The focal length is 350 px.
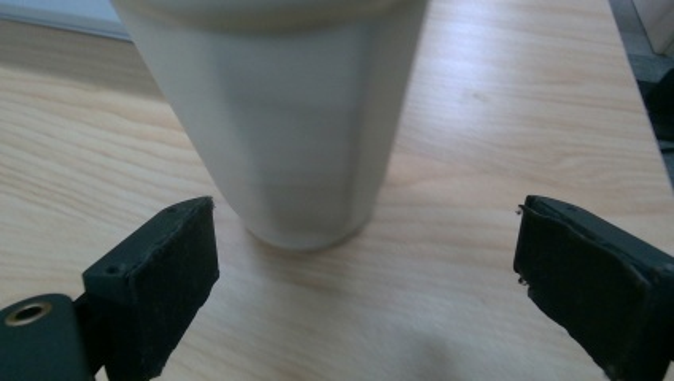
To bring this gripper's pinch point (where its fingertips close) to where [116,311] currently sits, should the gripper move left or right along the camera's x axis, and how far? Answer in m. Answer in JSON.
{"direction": "left", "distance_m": 0.047}

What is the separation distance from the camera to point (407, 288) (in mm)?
148

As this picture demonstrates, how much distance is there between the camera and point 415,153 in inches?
7.65

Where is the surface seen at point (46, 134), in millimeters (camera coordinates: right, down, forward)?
(-177, -34, 209)

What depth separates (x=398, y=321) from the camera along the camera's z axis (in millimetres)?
140

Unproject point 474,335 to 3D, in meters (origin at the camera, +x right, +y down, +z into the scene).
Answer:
(0.055, 0.058, 0.136)

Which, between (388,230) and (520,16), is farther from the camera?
(520,16)

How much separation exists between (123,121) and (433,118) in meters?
0.19

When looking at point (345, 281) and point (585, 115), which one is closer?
point (345, 281)

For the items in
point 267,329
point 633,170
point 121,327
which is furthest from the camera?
point 633,170

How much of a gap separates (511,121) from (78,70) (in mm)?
297

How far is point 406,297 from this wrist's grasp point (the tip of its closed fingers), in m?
0.06

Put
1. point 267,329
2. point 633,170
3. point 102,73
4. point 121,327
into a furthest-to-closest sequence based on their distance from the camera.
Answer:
1. point 102,73
2. point 633,170
3. point 267,329
4. point 121,327

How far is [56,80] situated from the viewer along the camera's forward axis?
0.24 metres

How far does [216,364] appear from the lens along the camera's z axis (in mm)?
133

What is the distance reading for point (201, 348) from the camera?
13.6 cm

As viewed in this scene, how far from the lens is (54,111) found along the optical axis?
0.22 metres

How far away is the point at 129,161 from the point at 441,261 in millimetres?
177

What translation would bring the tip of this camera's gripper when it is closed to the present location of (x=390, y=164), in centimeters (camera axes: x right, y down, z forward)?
(2.1, -2.1, 7.8)

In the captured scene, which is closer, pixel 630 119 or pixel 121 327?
pixel 121 327

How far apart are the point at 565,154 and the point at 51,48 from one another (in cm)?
36.6

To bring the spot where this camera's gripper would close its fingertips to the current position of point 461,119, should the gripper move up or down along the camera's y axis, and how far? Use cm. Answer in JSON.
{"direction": "up", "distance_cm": 4.9}

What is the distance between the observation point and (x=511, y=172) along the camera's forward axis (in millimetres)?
185

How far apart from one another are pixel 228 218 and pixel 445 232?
0.348ft

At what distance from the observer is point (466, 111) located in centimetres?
21.4

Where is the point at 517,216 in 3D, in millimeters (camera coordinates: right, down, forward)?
(88, 13, 168)

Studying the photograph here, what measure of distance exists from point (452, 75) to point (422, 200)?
0.11 meters
